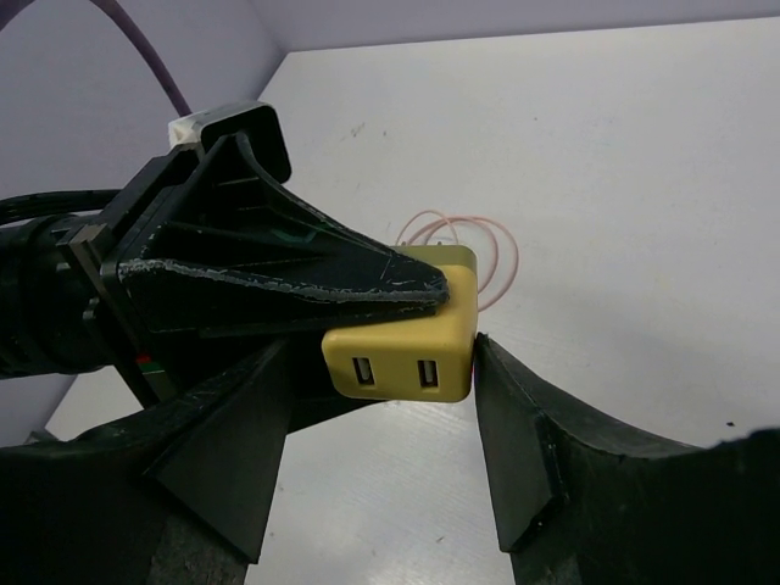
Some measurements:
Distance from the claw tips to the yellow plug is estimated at 25 millimeters.
